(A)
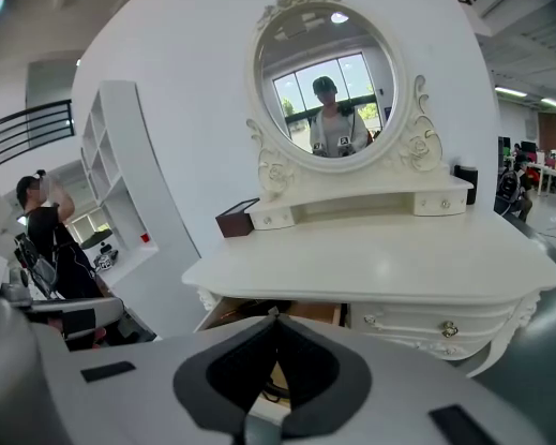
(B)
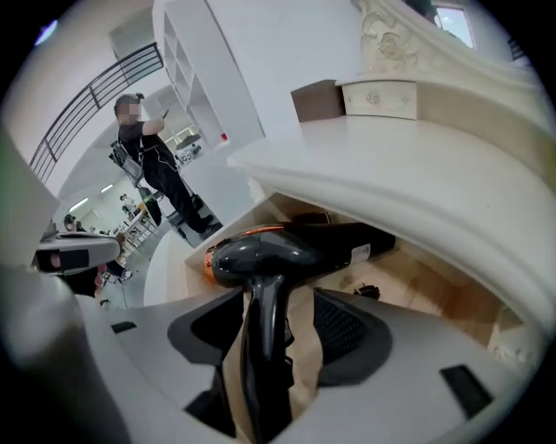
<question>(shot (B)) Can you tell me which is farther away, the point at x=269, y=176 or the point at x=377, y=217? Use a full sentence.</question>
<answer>Of the point at x=269, y=176 and the point at x=377, y=217, the one farther from the camera is the point at x=269, y=176.</answer>
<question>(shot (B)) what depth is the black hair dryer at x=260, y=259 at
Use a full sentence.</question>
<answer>Along the camera's viewing axis, the black hair dryer at x=260, y=259 is 111 millimetres out.</answer>
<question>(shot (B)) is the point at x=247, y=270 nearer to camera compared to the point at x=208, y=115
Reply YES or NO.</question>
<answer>YES</answer>
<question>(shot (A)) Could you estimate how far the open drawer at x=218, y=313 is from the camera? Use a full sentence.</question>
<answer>Relative to the camera, the open drawer at x=218, y=313 sits at a depth of 374 millimetres.</answer>
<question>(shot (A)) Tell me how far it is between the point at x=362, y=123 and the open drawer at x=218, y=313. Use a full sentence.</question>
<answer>Measured in 3D, the distance from the point at x=362, y=123 to the open drawer at x=218, y=313 is 722 millimetres.</answer>
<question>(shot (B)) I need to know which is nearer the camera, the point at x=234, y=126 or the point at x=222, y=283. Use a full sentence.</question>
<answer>Between the point at x=222, y=283 and the point at x=234, y=126, the nearer to the camera turns out to be the point at x=222, y=283.</answer>
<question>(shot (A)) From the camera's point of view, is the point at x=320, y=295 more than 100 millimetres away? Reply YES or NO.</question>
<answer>YES</answer>
